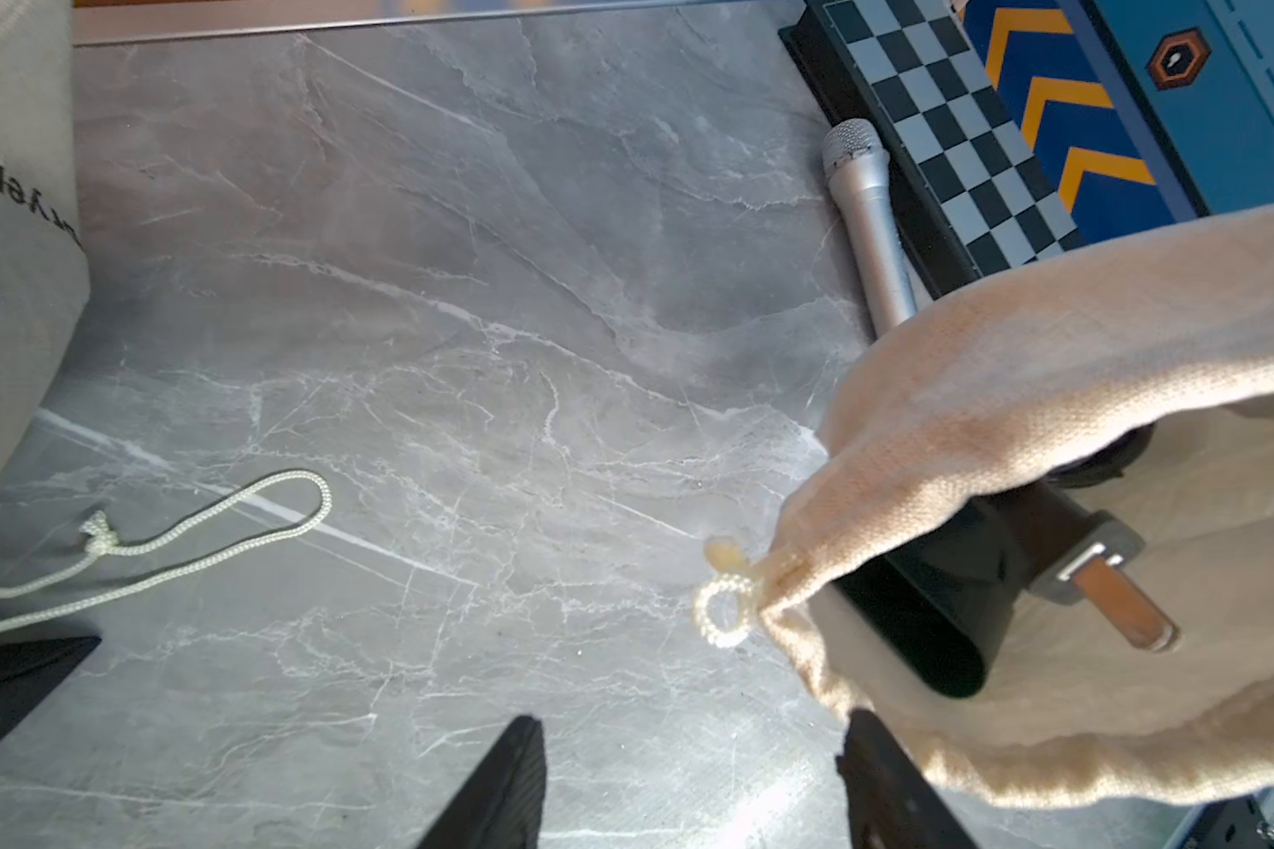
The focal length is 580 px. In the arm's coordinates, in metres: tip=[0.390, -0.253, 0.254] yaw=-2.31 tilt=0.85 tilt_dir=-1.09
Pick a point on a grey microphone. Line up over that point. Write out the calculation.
Grey microphone: at (855, 157)
Going straight down, the gripper lands at: (533, 657)
Offset right in the image ≈ 0.198 m
Offset up in the image ≈ 0.321 m
Image right, in the arm's axes = (cos(yaw), sin(yaw)) = (cos(-2.31), sin(-2.31)) = (-0.674, -0.739)
Image up, in the arm's axes = (-sin(yaw), cos(yaw)) = (0.739, -0.674)
Move = offset right × image right + offset up × image up = 0.198 × (-0.674, -0.739) + 0.321 × (0.739, -0.674) = (0.104, -0.363) m
Target = tip + move = (0.390, -0.253) + (0.104, -0.363) = (0.494, -0.616) m
Distance to move = √(0.104² + (-0.363)²) = 0.378 m
Lined up to begin with (within 0.02 m)? 0.378 ≥ 0.02, so no
